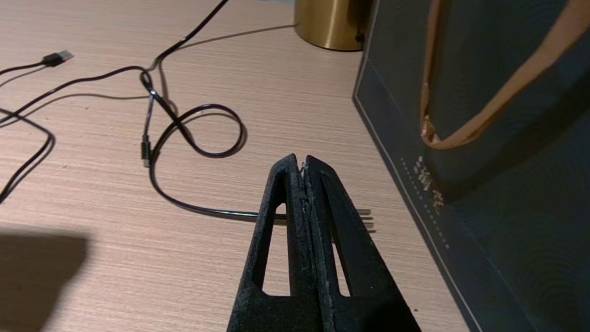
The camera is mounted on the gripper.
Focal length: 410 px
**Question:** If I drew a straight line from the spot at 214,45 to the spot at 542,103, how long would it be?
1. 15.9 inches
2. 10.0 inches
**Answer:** 1. 15.9 inches

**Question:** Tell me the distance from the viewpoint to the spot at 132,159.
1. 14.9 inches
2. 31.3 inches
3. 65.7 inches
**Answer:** 1. 14.9 inches

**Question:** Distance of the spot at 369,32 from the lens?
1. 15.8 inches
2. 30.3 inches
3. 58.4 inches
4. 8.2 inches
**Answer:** 1. 15.8 inches

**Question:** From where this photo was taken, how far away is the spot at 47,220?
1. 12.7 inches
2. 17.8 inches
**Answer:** 1. 12.7 inches

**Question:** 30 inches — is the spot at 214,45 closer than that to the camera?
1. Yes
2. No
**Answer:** 1. Yes

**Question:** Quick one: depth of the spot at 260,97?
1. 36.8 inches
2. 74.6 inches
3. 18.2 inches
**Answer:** 3. 18.2 inches

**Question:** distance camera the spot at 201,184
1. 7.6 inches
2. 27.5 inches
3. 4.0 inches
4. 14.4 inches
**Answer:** 4. 14.4 inches

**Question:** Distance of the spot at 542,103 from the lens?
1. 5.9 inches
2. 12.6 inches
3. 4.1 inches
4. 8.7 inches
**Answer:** 4. 8.7 inches

